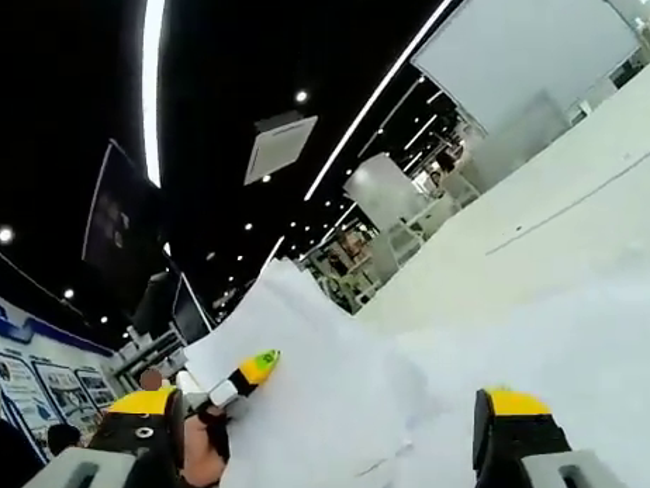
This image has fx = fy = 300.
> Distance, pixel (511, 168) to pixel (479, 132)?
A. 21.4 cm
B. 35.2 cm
A
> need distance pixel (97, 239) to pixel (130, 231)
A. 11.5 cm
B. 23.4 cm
B
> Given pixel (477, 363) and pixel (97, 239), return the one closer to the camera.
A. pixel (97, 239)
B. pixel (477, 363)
B
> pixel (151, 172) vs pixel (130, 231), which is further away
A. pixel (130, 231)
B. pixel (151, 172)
B
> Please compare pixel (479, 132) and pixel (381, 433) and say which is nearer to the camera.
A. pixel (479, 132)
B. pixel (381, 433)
B
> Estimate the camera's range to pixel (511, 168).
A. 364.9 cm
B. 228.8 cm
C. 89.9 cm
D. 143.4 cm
C
